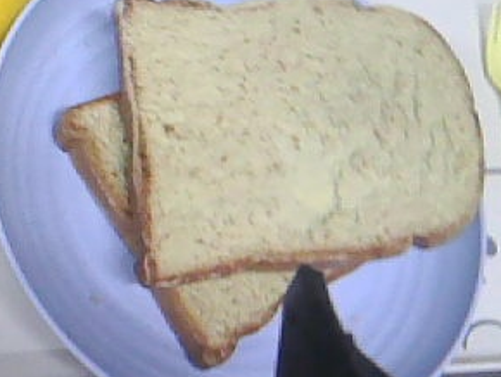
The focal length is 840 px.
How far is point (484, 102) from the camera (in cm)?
44.2
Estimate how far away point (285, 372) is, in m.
0.121
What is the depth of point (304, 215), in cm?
31.9
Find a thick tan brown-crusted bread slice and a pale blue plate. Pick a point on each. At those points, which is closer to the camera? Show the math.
Thick tan brown-crusted bread slice: at (303, 125), depth: about 32.6 cm
Pale blue plate: at (403, 306), depth: about 37.2 cm
Compare the depths: 32.6 < 37.2
Closer to the camera: thick tan brown-crusted bread slice
